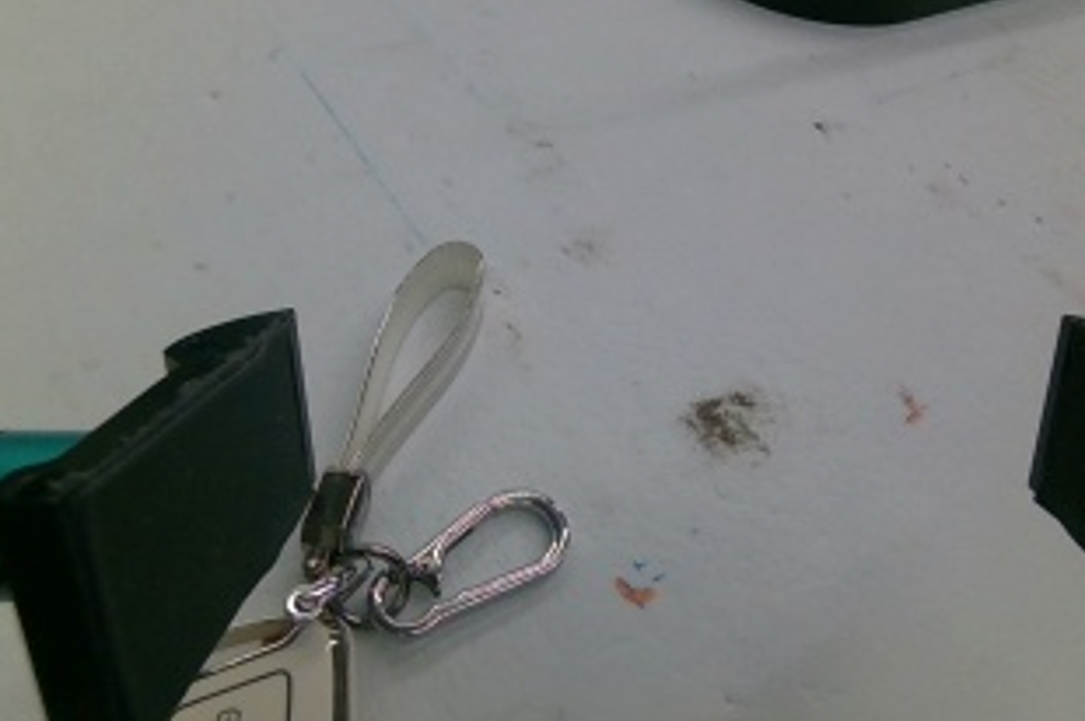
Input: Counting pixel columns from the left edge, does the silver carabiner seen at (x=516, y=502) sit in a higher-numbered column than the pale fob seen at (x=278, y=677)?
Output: yes
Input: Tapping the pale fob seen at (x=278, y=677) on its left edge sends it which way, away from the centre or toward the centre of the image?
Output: toward the centre
